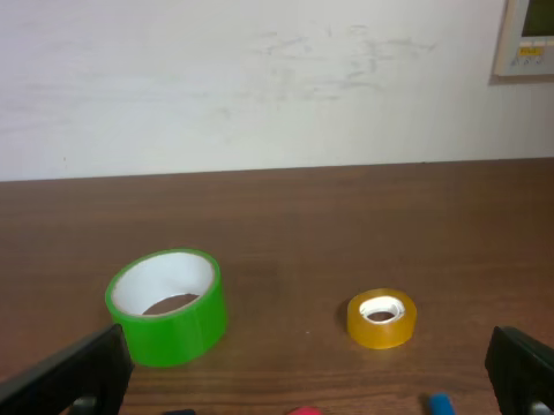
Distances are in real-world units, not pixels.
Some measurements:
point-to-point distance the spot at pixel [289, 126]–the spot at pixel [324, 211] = 17.6 cm.
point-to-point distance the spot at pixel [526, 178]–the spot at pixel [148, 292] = 55.2 cm.
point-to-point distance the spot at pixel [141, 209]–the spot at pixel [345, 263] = 30.0 cm.
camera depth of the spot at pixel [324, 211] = 49.3 cm.
